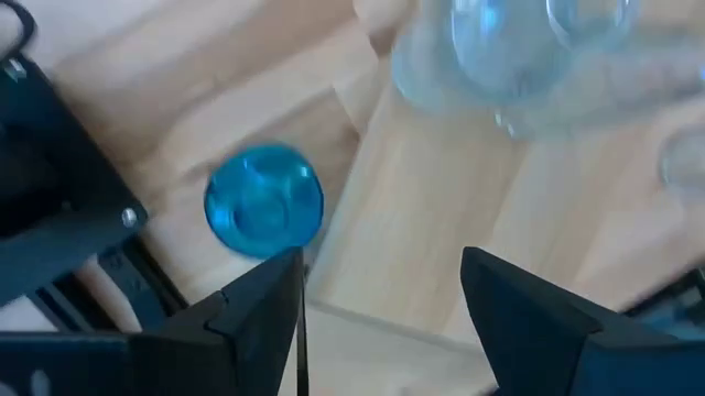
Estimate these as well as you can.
More than 500 mm between the camera and point (503, 19)? Reply YES or NO. NO.
For the log: distance between the teal vase at (264, 202) and point (443, 334)? A rough figure will do. ~182 mm.
Checking: how far is point (23, 22) from point (503, 19)? A rough figure will do. ~304 mm.
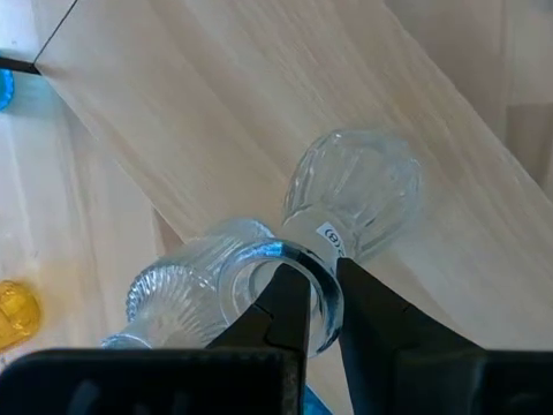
More than 300 mm between the camera and point (475, 287)? Reply YES or NO. NO.
For the log: distance between point (432, 255) and point (137, 195)? A rough figure will do. ~240 mm.
Checking: how far is point (229, 30) from point (248, 165)? A rough figure will do. ~83 mm.
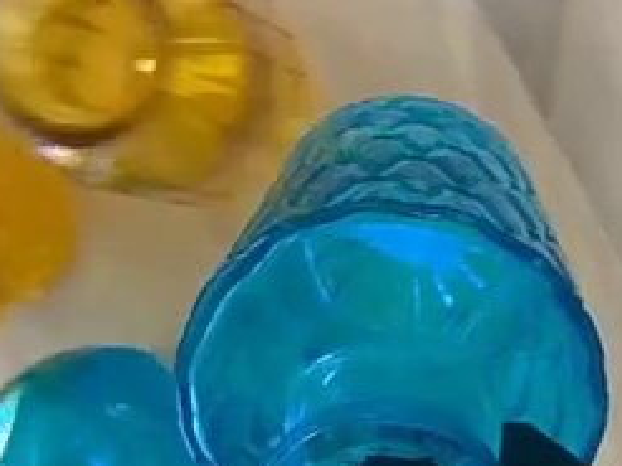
More than 50 mm between the camera and the blue vase at (394, 366)? Reply YES or NO. YES.
For the log: distance between the blue vase at (394, 366) and point (620, 54)? A rough figure will do. ~232 mm.
Checking: how far is point (321, 429) from point (26, 96)? A rough figure will do. ~93 mm.
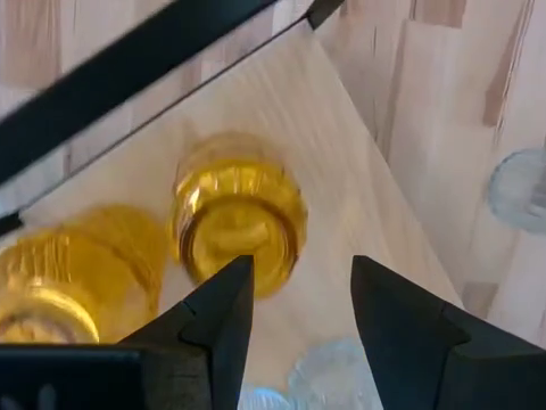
More than 590 mm between the camera and point (407, 21)? Reply YES or NO. NO.
For the log: distance between point (457, 201) and point (407, 21)? A rough figure will do. ~139 mm.
Checking: how far is point (446, 50) from point (259, 88)? A rough figure will do. ~147 mm.
